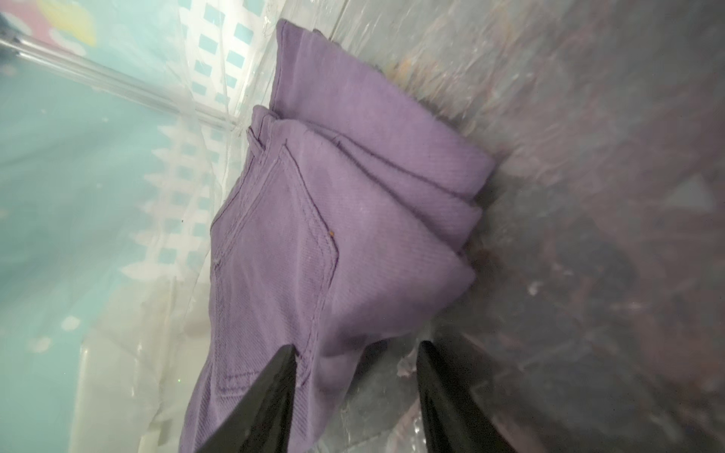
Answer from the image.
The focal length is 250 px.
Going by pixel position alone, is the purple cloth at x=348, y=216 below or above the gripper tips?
Above.

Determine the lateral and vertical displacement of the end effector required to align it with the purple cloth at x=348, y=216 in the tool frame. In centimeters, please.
Left by 0.5 cm, up by 3.9 cm.

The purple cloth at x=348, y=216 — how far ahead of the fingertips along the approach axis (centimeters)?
Roughly 3.8 cm.

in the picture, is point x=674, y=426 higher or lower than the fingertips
Lower.

